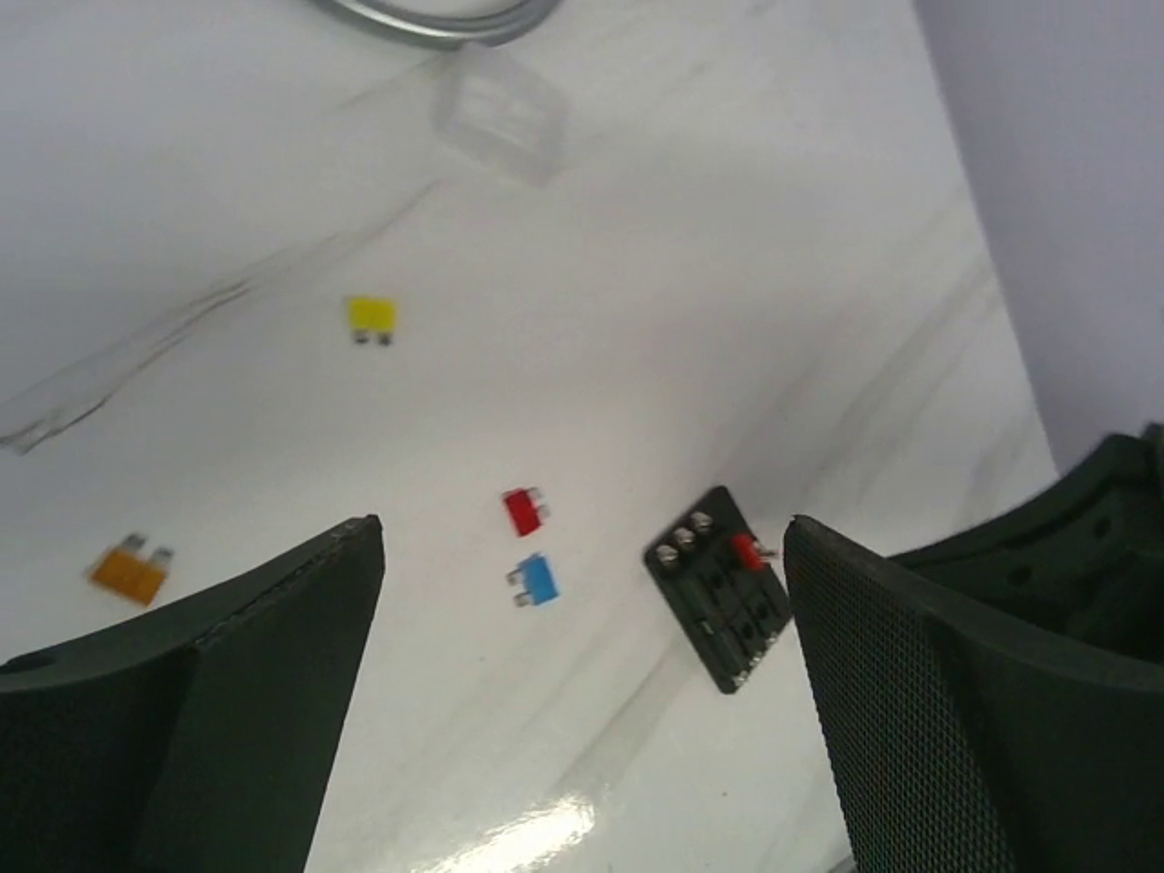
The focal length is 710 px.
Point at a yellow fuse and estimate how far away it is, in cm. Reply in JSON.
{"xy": [370, 313], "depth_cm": 29.6}
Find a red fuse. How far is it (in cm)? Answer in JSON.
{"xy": [528, 510], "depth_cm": 31.5}
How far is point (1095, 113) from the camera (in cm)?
60.0
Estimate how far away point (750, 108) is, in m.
0.486
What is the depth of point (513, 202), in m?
0.352
